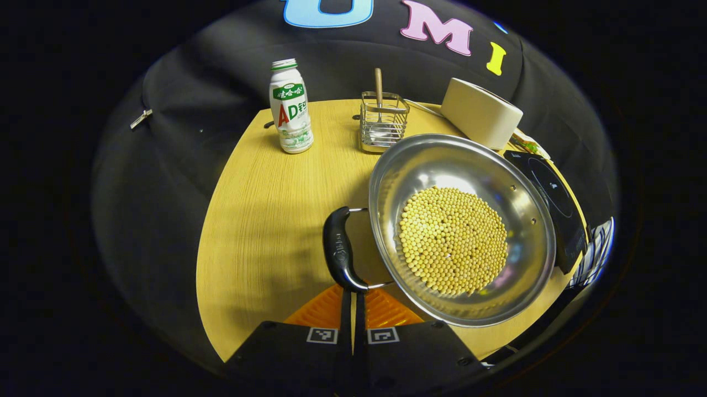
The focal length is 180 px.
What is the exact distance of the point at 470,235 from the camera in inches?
8.02

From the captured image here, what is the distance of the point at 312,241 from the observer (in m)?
0.20

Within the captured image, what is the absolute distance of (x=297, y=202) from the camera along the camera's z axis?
0.789 ft

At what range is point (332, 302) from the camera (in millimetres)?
100

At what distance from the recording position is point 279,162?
289 millimetres

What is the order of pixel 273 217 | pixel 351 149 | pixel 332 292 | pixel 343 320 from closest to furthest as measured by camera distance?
pixel 343 320 < pixel 332 292 < pixel 273 217 < pixel 351 149

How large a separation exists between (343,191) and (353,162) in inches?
2.89

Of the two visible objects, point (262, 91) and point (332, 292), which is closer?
point (332, 292)

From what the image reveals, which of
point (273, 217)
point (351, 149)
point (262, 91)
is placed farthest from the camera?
point (262, 91)

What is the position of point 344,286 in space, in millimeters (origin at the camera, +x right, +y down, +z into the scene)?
(-5, 67, 110)

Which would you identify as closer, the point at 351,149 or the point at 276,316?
the point at 276,316

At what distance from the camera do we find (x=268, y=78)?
37.0 centimetres

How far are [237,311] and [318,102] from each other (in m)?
0.61

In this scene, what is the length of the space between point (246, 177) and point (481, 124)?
1.731ft

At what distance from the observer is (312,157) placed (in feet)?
0.99

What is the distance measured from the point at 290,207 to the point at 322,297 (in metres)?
0.16

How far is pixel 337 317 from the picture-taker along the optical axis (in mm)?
82

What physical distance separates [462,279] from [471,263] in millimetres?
30

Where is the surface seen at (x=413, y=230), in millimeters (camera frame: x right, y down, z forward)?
(77, 41, 209)

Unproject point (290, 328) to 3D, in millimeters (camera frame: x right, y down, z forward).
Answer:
(-30, 71, 62)

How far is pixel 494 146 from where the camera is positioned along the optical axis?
1.058 ft

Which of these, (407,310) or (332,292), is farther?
(332,292)

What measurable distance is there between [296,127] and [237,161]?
14.7 centimetres
